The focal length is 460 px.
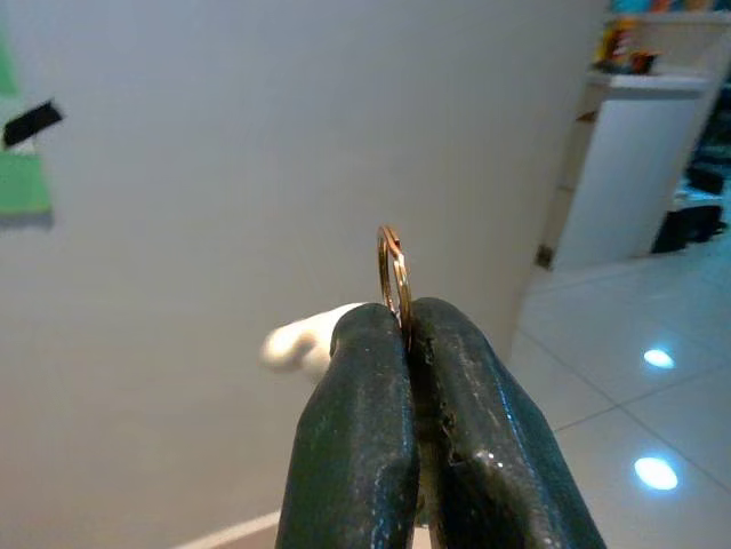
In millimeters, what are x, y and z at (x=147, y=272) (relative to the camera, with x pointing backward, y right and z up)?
(-507, -235, -3)

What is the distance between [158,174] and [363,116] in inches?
9.00

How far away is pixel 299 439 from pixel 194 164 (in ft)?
1.521

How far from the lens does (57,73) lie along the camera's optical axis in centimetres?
39.7

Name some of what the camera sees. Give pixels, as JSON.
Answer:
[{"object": "white fob", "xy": [299, 341]}, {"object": "thin brass key ring", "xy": [391, 267]}]

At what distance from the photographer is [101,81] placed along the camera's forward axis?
1.352 feet

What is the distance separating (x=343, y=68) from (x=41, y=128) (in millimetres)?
289

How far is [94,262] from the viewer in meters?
0.479

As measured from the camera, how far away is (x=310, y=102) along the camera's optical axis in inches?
19.48

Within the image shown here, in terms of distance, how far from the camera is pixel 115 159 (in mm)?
444

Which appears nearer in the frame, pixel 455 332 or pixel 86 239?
pixel 455 332

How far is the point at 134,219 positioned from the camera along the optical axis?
476 mm

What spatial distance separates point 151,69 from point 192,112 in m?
0.050

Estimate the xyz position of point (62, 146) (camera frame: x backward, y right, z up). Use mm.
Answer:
(-421, -273, 112)

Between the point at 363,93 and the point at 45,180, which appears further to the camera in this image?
the point at 363,93

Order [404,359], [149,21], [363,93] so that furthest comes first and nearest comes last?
[363,93] → [149,21] → [404,359]

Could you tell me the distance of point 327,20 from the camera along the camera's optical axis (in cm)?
46.4

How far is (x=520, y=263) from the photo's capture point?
0.781 m
